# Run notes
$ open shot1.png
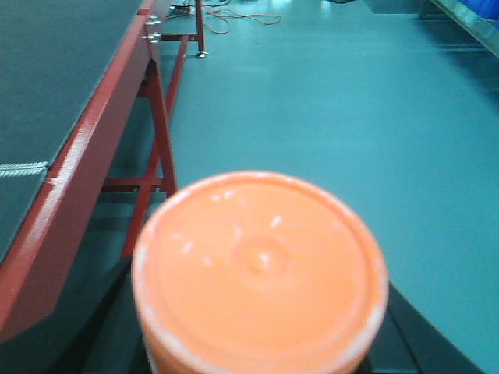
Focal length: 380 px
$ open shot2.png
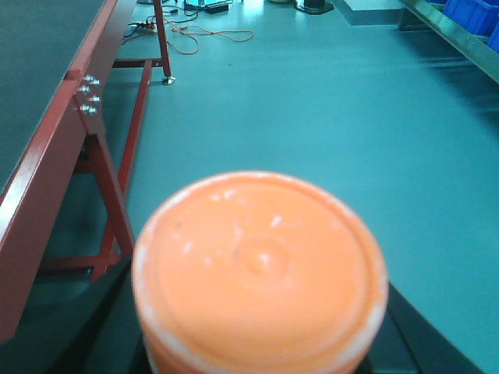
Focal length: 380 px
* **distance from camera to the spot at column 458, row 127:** 198 cm
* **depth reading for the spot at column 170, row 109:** 209 cm
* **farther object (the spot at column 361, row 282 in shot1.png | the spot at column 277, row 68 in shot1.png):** the spot at column 277, row 68 in shot1.png
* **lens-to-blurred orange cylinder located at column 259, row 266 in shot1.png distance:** 9 cm
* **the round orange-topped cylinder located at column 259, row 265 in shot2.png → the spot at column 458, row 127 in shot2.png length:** 221 cm
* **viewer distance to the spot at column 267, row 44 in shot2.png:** 270 cm
